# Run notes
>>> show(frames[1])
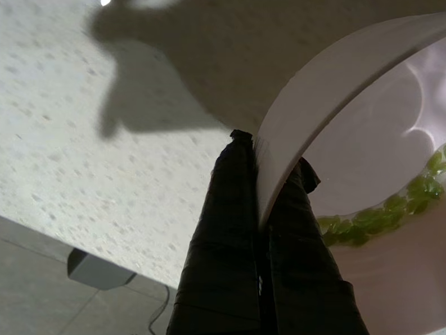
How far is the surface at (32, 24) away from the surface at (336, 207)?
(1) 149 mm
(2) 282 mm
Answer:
(1) 149 mm
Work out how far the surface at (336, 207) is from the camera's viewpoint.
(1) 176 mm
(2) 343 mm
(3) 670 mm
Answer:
(1) 176 mm
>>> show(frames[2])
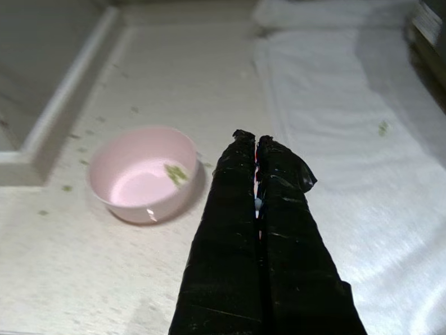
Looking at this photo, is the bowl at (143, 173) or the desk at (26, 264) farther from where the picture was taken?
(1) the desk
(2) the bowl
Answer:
(2) the bowl
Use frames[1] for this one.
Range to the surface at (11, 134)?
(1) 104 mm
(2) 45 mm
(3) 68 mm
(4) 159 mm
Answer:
(4) 159 mm
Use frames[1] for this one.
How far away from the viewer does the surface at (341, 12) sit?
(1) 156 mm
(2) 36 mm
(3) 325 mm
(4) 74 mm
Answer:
(1) 156 mm
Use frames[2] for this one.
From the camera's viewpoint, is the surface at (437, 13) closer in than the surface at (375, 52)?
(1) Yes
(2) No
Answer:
(1) Yes
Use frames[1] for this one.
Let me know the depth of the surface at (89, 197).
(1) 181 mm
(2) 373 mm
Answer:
(1) 181 mm
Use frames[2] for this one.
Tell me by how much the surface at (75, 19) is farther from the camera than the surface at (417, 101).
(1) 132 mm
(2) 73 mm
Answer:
(2) 73 mm
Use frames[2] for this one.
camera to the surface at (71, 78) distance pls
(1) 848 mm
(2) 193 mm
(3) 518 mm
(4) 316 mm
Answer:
(3) 518 mm
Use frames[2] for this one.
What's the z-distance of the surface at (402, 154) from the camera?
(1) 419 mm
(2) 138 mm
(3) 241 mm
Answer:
(1) 419 mm
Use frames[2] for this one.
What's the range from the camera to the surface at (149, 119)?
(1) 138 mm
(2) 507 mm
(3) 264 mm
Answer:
(2) 507 mm
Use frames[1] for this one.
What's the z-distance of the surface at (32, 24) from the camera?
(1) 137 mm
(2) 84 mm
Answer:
(1) 137 mm
